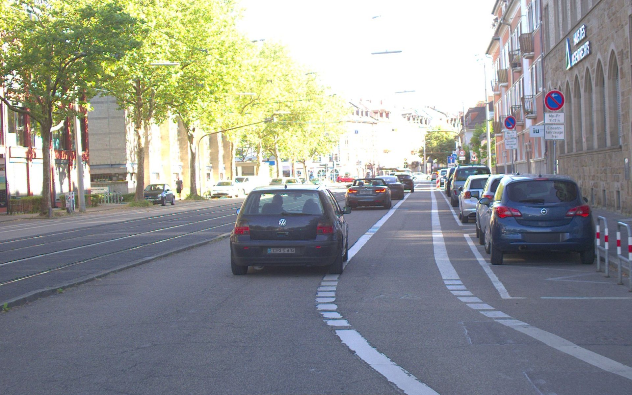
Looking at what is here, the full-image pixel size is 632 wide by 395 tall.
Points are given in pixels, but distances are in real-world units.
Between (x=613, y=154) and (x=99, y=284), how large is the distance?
23.7 meters

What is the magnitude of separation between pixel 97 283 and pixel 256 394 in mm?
8571

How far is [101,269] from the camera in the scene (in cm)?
1755

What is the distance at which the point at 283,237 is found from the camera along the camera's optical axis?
16210mm

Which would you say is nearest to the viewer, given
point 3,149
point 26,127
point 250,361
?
point 250,361

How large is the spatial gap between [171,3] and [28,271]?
52.3m

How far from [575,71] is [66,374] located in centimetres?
3836

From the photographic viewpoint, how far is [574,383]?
322 inches

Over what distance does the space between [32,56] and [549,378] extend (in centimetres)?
4380

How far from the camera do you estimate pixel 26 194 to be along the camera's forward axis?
63943mm

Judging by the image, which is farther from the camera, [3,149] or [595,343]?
[3,149]

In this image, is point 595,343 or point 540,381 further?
point 595,343

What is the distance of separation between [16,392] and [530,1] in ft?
192

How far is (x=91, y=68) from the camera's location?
164 feet

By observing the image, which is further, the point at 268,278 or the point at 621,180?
the point at 621,180

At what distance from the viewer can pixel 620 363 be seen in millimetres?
9070

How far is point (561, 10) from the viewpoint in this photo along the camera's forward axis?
48.7 metres

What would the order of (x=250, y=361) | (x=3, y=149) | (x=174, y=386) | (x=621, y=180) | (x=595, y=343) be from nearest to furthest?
1. (x=174, y=386)
2. (x=250, y=361)
3. (x=595, y=343)
4. (x=621, y=180)
5. (x=3, y=149)

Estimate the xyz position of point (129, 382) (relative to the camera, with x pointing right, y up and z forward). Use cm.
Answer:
(-135, -138, 828)

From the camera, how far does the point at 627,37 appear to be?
1270 inches

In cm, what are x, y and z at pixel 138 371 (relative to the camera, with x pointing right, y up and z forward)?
(-136, -137, 876)

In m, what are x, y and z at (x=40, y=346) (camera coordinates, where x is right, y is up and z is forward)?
(-2.46, -1.36, 10.15)

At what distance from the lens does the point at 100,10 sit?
4831 cm
